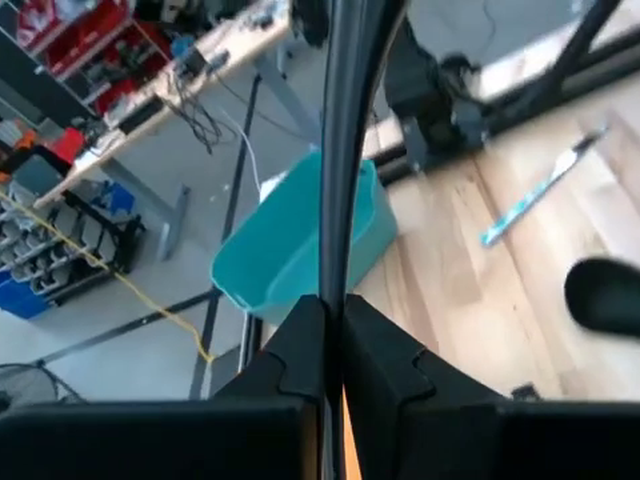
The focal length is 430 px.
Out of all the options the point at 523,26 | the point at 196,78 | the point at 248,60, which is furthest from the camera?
the point at 523,26

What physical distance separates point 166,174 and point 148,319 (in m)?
1.671

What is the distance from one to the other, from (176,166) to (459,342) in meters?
3.614

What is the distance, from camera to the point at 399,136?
807mm

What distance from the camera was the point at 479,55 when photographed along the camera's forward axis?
2.369m

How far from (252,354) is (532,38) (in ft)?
7.443

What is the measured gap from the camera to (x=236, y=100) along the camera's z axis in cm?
362.9

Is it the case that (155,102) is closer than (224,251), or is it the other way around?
(224,251)

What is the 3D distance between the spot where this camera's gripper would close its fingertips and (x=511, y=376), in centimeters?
42.5

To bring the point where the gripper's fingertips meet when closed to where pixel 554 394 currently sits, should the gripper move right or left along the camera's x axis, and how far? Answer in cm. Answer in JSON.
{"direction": "right", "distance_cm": 22.6}

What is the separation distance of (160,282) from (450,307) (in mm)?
2485

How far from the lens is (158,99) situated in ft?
6.983

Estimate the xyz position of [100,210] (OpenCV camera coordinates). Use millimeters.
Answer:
(-1659, -226, 3150)

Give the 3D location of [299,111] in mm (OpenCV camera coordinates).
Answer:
(-128, -765, 2572)

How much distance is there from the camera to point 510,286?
0.527 metres

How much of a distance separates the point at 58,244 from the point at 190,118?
1514 mm

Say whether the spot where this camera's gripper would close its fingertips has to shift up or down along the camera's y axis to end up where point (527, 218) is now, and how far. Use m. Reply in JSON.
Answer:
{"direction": "up", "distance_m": 0.048}

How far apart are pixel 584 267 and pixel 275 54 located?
382.4cm

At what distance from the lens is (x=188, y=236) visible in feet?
9.489

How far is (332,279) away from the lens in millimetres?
103

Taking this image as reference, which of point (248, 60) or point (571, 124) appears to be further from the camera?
point (248, 60)

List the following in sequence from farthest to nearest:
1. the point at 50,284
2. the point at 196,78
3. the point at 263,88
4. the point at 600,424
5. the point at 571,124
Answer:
1. the point at 263,88
2. the point at 50,284
3. the point at 196,78
4. the point at 571,124
5. the point at 600,424

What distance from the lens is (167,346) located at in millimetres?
2280

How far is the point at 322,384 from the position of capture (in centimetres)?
6.8

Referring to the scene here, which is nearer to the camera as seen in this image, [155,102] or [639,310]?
[639,310]

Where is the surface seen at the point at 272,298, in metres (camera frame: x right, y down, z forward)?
(-0.082, 0.099, 0.733)

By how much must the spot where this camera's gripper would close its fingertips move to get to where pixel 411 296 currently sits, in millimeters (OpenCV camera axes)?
(119, 57, 484)
